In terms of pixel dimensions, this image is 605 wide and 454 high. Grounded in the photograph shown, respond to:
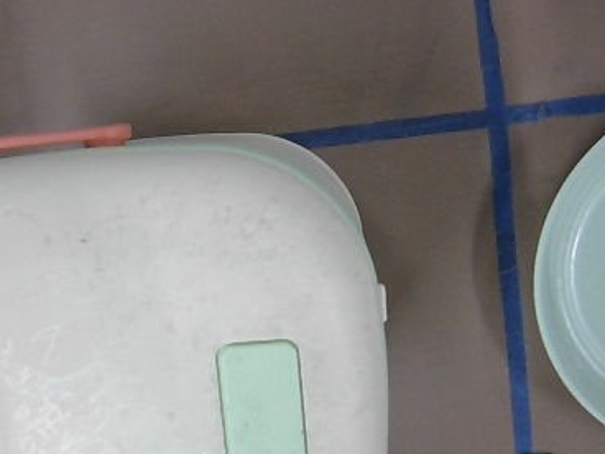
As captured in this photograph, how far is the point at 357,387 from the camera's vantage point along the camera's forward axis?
246 mm

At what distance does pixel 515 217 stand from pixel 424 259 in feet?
0.174

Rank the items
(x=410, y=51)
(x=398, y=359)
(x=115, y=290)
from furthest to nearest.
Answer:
1. (x=398, y=359)
2. (x=410, y=51)
3. (x=115, y=290)

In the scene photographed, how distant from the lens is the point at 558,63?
39.6cm

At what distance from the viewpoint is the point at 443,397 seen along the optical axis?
1.418 feet

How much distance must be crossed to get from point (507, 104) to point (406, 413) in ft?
0.592

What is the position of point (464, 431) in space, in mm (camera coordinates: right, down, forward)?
(92, 116, 435)

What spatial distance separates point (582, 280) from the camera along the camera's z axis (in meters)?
0.404

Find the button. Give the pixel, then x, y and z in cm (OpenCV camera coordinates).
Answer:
[262,407], at (-1.3, 5.7, 24.2)

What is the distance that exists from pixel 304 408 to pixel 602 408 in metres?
0.232

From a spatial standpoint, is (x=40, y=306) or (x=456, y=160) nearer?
(x=40, y=306)

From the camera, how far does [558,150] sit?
0.405 metres

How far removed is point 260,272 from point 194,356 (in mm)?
34

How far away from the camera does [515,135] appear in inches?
15.92

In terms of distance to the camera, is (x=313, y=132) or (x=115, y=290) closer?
(x=115, y=290)

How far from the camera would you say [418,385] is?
43.2 centimetres

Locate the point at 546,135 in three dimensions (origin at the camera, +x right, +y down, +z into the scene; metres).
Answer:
(0.129, -0.048, 0.403)

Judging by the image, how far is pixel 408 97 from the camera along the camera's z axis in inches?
15.92
